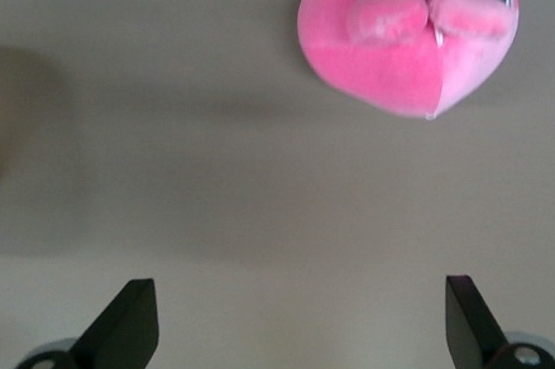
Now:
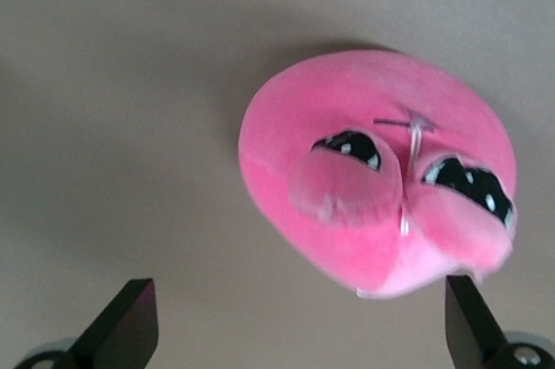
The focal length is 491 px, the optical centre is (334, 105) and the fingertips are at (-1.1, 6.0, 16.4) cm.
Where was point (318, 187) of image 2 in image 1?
[369, 15]
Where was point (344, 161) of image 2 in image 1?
out of view
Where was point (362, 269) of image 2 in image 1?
[422, 87]
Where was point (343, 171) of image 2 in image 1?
[382, 1]
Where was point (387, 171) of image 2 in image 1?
out of view
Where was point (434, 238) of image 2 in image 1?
[458, 25]
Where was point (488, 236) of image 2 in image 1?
[494, 11]
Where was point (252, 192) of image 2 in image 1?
[324, 74]
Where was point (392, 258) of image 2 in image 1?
[439, 67]
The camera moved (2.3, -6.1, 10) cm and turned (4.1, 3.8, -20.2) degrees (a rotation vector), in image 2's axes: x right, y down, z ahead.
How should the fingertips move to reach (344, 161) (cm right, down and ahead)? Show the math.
In image 1: out of view, so can't triangulate
Estimated depth ≈ 22.3 cm
Right of the camera = (x - centre x) * depth / focal length = (344 - 334) * 22.3 / 491 = 0.5 cm
Down from the camera = (y - centre y) * depth / focal length = (161 - 105) * 22.3 / 491 = 2.5 cm
From the fingertips = (right, down, depth) - fingertips = (0.5, 2.5, 22.3) - (-1.1, 6.0, 16.4) = (1.6, -3.5, 5.9) cm
Between the fingers? no
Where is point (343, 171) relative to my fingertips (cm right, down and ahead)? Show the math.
In image 1: (382, 1)
Lens distortion: small
With the camera's turn undone = (382, 1) rotated by (-4.1, -3.8, 20.2) degrees = (376, 54)
Disparity in y = 54 - 171 = -117 px
Pixels from centre = 54 - 105 = -51 px
Depth = (focal length * move down - pixels from centre * move ahead) / disparity = (491 * (-6.1) - (-51) * 10) / (-117) = (-2995.1 - (-510)) / (-117) = -2485.1 / (-117) = 21.2 cm
Right of the camera = (x - centre x) * depth / focal length = (343 - 334) * 21.2 / 491 = 0.4 cm
Down from the camera = (y - centre y) * depth / focal length = (171 - 105) * 21.2 / 491 = 2.8 cm
From the fingertips = (right, down, depth) - fingertips = (0.4, 2.8, 21.2) - (-1.1, 6.0, 16.4) = (1.5, -3.2, 4.8) cm
Between the fingers? no
